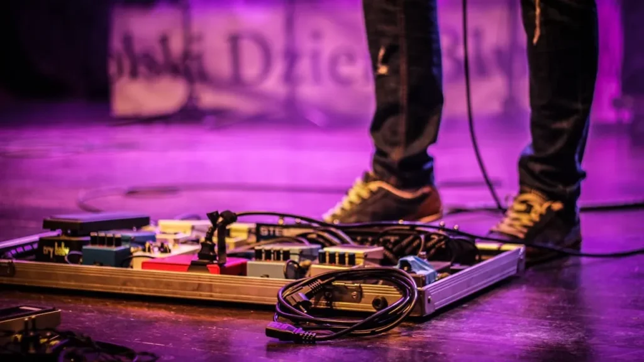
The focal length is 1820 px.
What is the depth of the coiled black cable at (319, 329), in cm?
264.2
